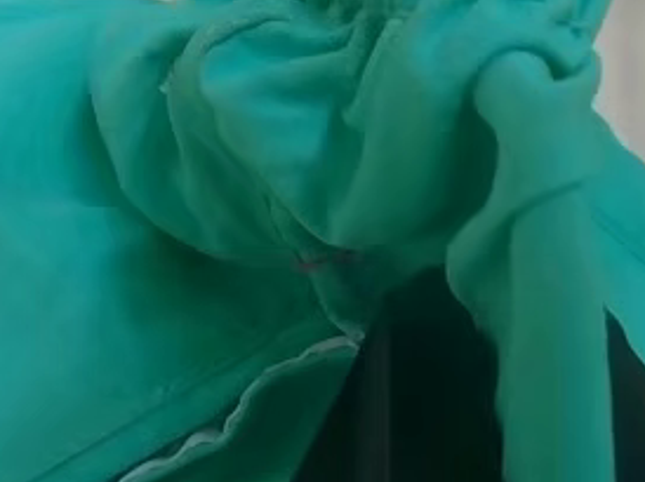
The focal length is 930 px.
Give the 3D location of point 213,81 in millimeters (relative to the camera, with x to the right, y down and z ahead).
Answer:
(-10, -15, 88)

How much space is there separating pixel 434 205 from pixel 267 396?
0.123 ft

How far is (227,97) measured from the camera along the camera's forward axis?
0.282ft

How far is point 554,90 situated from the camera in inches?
2.63

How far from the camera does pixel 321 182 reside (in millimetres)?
79

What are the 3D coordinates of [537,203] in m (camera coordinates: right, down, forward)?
(0.015, -0.003, 0.063)

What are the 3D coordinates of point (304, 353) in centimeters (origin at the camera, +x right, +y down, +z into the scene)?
(-0.2, 1.2, 10.1)

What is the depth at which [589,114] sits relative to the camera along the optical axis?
68 millimetres

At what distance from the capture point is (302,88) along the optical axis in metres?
0.084

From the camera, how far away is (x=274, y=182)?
82 millimetres

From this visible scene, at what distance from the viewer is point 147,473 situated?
103 millimetres

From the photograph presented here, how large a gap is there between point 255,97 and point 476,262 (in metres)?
0.029

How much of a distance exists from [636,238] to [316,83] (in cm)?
5.6

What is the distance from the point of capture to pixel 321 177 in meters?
0.079

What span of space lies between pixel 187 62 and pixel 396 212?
34mm

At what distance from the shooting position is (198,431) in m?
0.102
